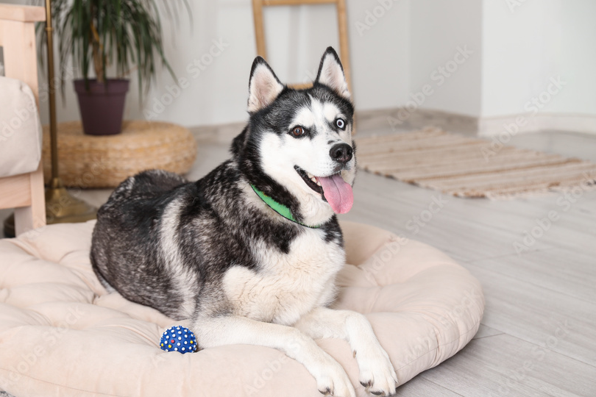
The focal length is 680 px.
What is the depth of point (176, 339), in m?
1.80
